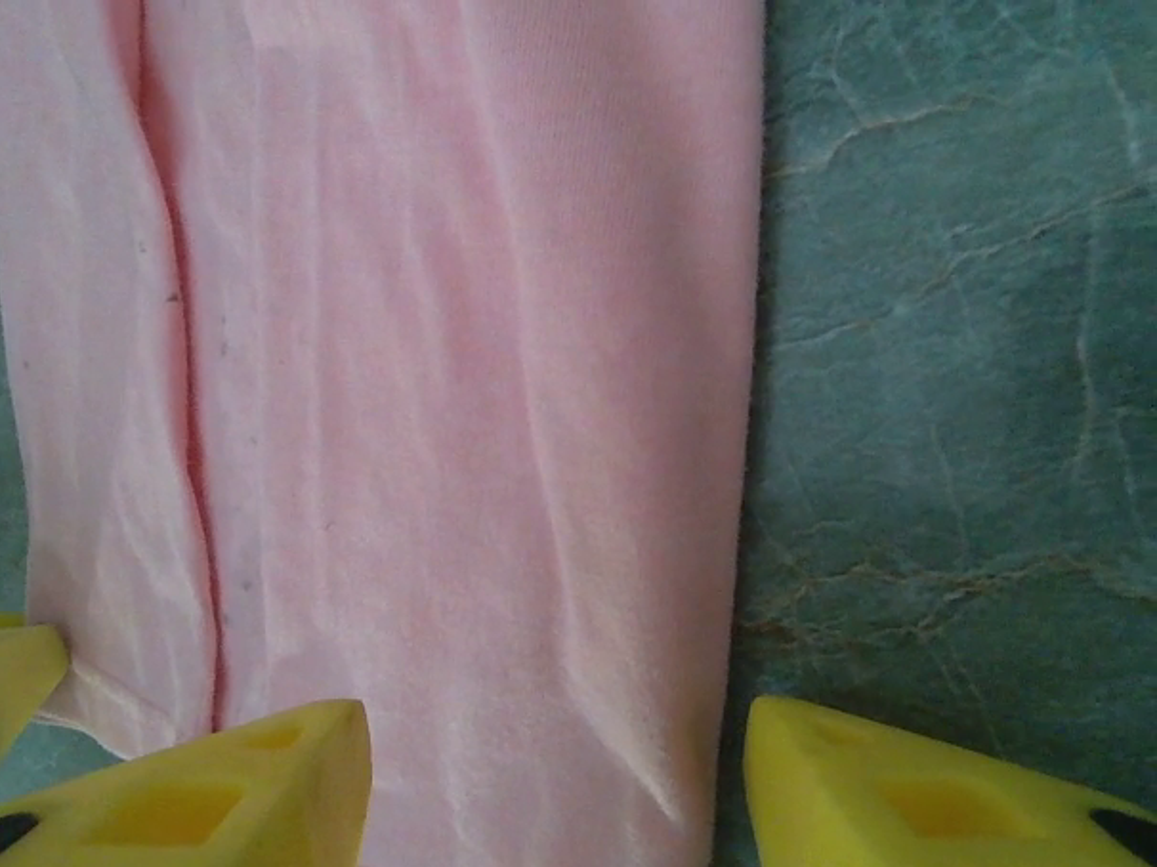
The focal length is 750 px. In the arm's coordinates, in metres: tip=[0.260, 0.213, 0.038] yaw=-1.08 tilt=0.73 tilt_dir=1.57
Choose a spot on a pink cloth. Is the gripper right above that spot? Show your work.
Pink cloth: at (378, 281)
Going straight down, the gripper lands at: (623, 690)
Gap right in the picture ≈ -0.054 m
Gap up in the picture ≈ 0.060 m
Picture right, in the arm's axes = (cos(yaw), sin(yaw)) = (cos(-1.08), sin(-1.08)) = (0.471, -0.882)
Picture up, in the arm's axes = (-sin(yaw), cos(yaw)) = (0.882, 0.471)
Move = gap right × picture right + gap up × picture up = -0.054 × (0.471, -0.882) + 0.060 × (0.882, 0.471) = (0.027, 0.076) m
Goal = tip + move = (0.260, 0.213) + (0.027, 0.076) = (0.287, 0.289) m
Length of the move = √(0.027² + 0.076²) = 0.081 m
Lined up (within 0.02 m)? 0.081 ≥ 0.02, so no
